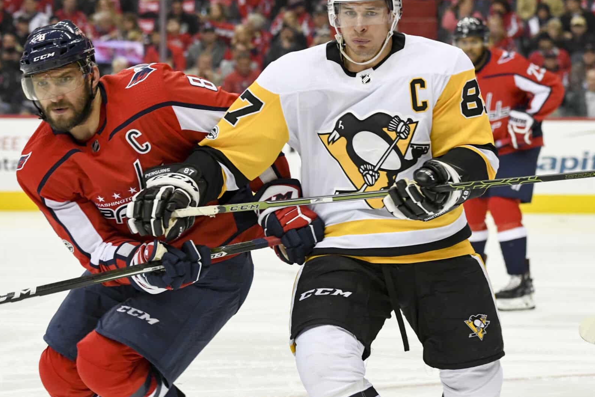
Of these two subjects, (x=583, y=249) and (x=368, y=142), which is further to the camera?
(x=583, y=249)

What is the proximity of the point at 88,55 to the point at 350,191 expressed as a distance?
0.73m

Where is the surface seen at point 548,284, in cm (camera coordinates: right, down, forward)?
(133, 46, 1184)

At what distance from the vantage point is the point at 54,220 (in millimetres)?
5577

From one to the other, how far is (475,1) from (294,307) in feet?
42.3

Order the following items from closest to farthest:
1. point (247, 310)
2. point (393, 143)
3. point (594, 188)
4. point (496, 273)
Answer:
point (393, 143) → point (247, 310) → point (496, 273) → point (594, 188)

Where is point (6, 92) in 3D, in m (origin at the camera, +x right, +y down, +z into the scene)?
(-2.37, -0.86, 17.95)

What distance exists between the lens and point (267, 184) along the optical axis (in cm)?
557

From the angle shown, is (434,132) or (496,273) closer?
(434,132)

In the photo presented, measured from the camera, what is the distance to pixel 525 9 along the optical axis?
17625 mm

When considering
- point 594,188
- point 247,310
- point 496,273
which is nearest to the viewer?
point 247,310

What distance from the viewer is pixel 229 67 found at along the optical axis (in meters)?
17.7

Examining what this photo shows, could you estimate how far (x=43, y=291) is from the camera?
204 inches

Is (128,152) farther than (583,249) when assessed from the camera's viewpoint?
No

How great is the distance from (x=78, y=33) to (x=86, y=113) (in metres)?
0.21

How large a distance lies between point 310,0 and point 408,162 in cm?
1287

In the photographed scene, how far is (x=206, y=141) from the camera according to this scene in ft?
17.4

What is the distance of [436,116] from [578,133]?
12.8 metres

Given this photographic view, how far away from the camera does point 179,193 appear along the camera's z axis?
16.5 feet

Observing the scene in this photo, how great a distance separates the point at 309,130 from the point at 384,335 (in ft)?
13.8

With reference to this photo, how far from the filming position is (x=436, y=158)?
5049 mm

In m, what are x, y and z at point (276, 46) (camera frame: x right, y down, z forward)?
(-0.17, -1.22, 17.84)

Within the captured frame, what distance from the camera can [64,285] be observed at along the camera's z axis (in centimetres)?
518
